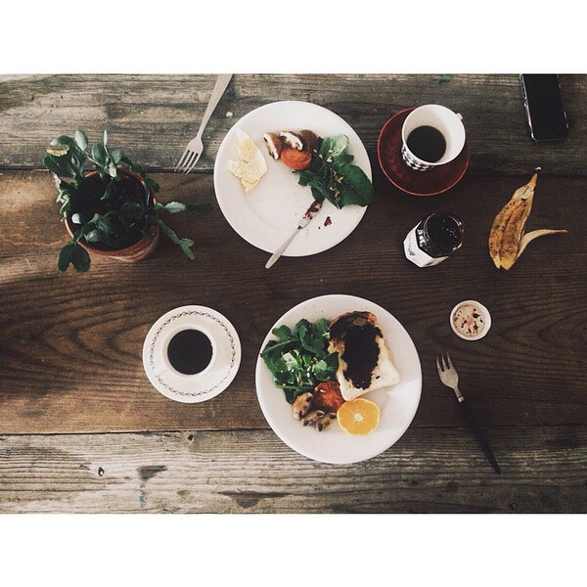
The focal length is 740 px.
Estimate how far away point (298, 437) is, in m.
1.11
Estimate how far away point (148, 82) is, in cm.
121.4
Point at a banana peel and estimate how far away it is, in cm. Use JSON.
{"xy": [515, 227], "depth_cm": 119.1}
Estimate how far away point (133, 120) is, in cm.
120.6
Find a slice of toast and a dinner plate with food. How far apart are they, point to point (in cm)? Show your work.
Slice of toast: pixel (361, 354), depth ~ 111.8 cm
Dinner plate with food: pixel (338, 379), depth ~ 112.2 cm
Gap in the image plane ~ 5.1 cm
Depth gap = 112.2 - 111.8 = 0.4 cm
Straight-line distance = sqrt(gap in the image plane**2 + depth gap**2) = sqrt(5.1**2 + 0.4**2) = 5.1 cm
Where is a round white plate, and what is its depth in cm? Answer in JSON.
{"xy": [386, 397], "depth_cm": 113.8}
